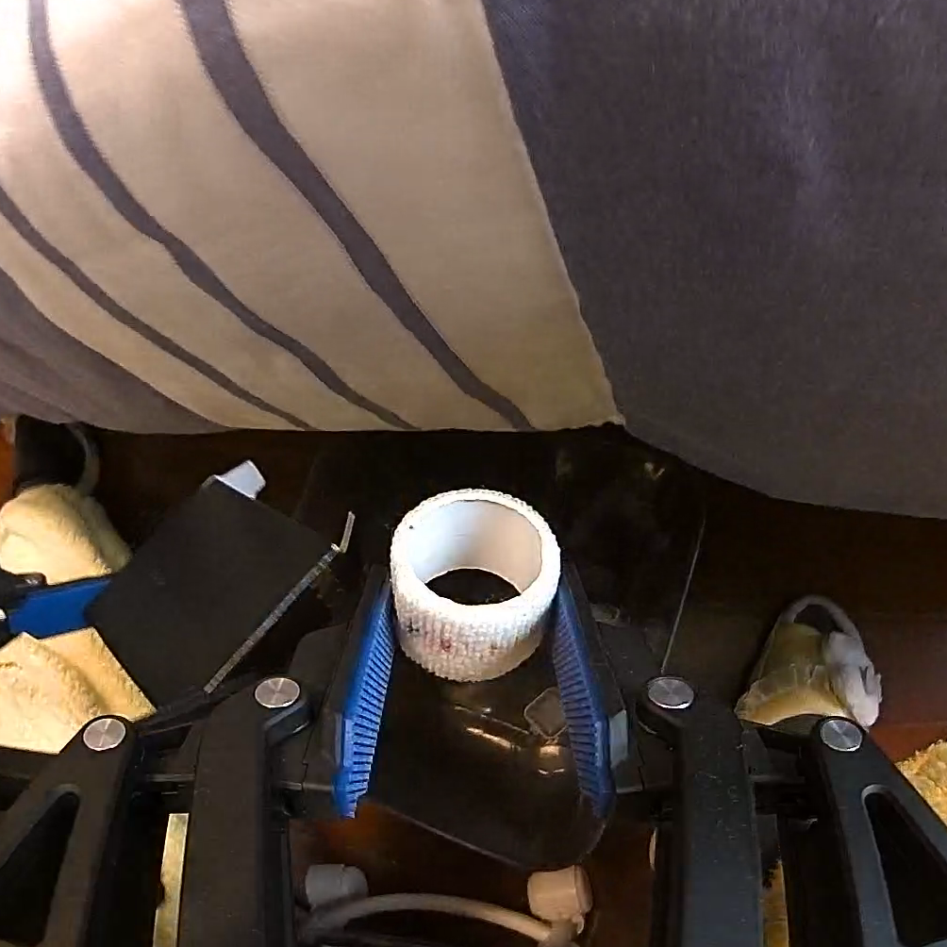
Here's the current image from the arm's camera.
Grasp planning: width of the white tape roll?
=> 1.2 in
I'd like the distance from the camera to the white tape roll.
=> 5.1 in
